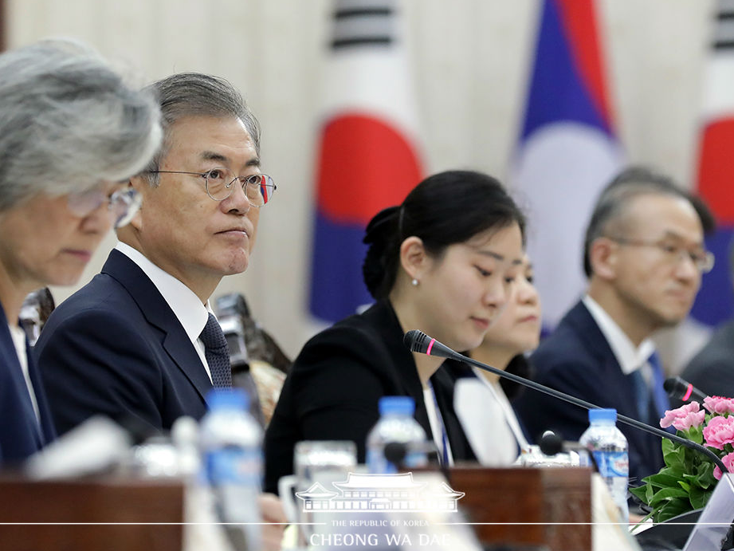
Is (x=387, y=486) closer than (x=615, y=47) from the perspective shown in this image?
Yes

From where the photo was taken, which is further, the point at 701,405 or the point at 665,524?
the point at 701,405

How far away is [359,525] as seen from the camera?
8.86 ft

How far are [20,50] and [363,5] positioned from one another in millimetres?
7365

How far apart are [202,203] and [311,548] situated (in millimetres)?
1958

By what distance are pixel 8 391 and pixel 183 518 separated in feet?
2.53

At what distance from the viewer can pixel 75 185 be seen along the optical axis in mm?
2951

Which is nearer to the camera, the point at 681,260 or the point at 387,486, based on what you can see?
the point at 387,486

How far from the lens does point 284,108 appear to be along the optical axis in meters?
11.7

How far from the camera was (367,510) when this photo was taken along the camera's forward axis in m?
2.74

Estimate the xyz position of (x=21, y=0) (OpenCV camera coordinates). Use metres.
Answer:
(-1.65, -1.31, 11.40)

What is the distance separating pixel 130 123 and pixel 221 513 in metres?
0.70

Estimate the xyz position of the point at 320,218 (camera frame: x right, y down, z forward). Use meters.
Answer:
(-0.20, -0.25, 10.56)

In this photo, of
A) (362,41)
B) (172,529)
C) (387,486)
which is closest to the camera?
(172,529)

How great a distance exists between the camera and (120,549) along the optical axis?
2263mm

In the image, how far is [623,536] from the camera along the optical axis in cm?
312

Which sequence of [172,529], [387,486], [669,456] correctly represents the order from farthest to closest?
[669,456]
[387,486]
[172,529]

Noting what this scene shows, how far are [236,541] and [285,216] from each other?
30.0 feet

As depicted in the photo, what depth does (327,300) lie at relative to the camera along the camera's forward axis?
10.6m

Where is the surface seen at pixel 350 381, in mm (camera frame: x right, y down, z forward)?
(-32, 200, 4521)

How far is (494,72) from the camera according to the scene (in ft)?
39.2

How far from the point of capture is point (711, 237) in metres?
10.3

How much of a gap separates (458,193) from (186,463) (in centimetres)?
266
